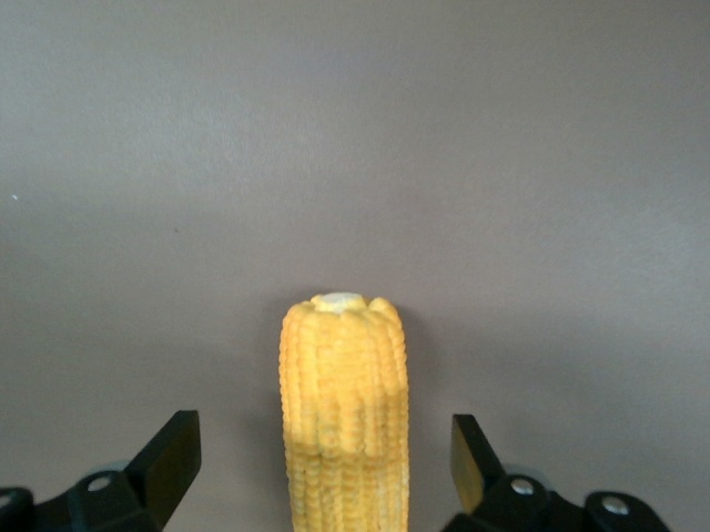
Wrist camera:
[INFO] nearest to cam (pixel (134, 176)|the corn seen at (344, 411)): corn seen at (344, 411)
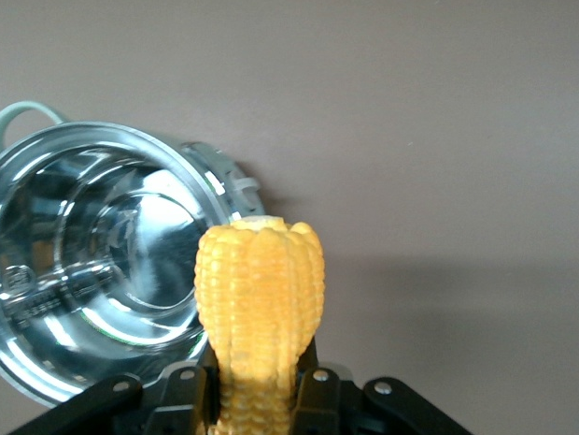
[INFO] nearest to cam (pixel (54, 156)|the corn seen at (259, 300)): corn seen at (259, 300)
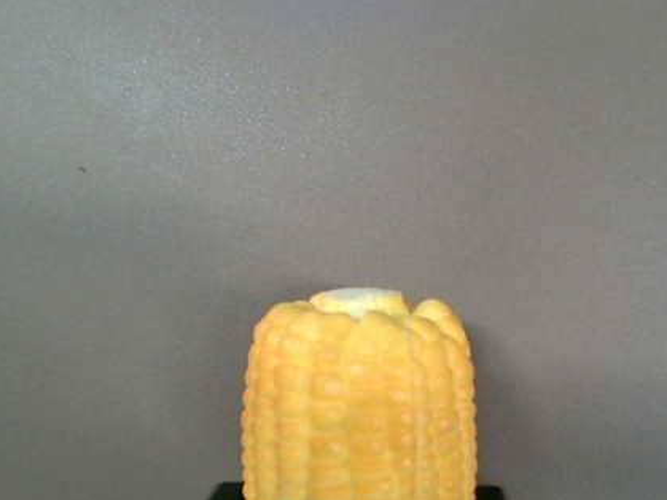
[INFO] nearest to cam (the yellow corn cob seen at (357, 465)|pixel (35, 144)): yellow corn cob seen at (357, 465)
